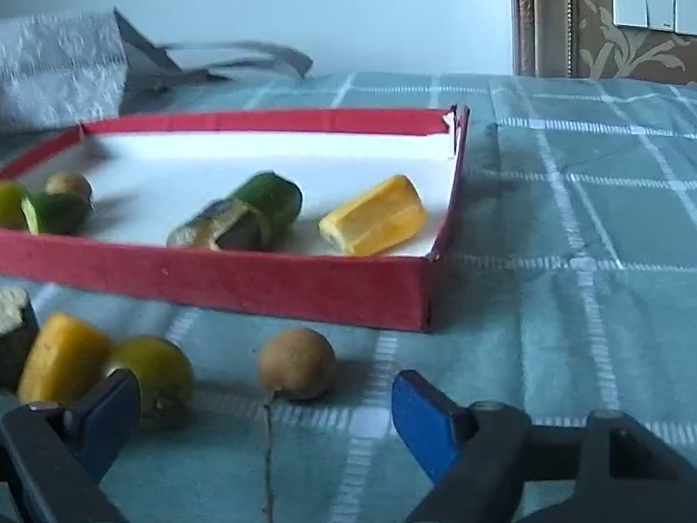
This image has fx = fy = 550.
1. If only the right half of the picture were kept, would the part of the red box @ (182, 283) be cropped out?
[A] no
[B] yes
B
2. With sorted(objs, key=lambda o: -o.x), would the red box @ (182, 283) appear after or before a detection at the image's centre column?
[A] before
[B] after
B
